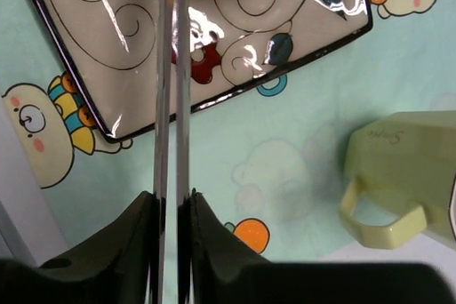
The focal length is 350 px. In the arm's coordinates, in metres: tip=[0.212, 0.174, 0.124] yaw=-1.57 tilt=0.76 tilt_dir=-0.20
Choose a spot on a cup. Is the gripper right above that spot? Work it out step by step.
Cup: pixel (406, 164)
Where the gripper would land: (151, 161)
Offset right in the picture ≈ 0.146 m
Offset up in the picture ≈ 0.007 m
Picture right, in the arm's axes = (cos(yaw), sin(yaw)) = (cos(-1.57), sin(-1.57)) = (0.001, -1.000)
Picture up, in the arm's axes = (-sin(yaw), cos(yaw)) = (1.000, 0.001)
Move = offset right × picture right + offset up × picture up = 0.146 × (0.001, -1.000) + 0.007 × (1.000, 0.001) = (0.007, -0.146) m
Goal = tip + move = (0.212, 0.174) + (0.007, -0.146) = (0.219, 0.028) m
Length of the move = √(0.007² + (-0.146)²) = 0.146 m
Lined up (within 0.02 m)? 0.146 ≥ 0.02, so no
